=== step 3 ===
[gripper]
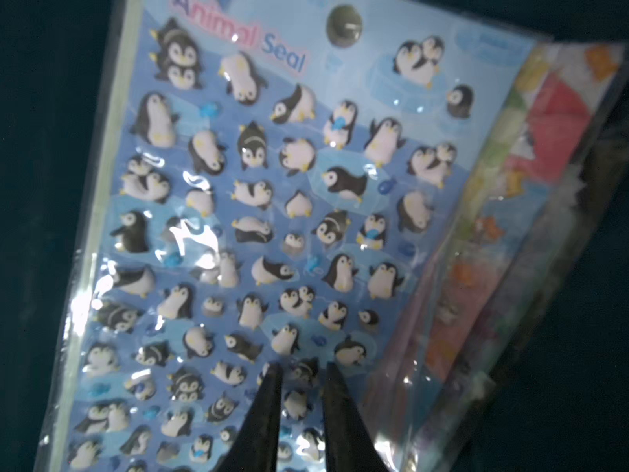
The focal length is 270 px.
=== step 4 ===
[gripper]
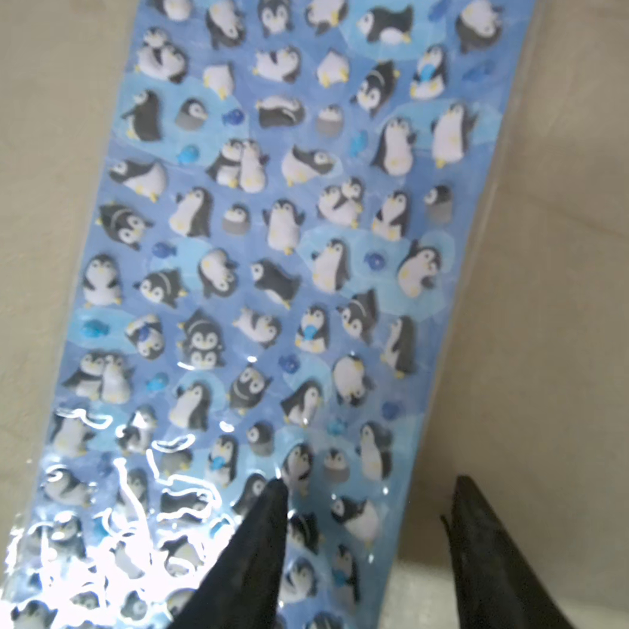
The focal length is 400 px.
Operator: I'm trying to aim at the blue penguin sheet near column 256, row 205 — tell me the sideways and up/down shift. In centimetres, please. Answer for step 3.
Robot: left 1.5, up 5.7
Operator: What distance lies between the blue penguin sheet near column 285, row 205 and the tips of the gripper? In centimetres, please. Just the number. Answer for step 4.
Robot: 7.2
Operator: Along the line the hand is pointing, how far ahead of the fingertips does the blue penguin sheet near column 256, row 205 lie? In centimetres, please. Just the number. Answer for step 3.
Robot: 1.8
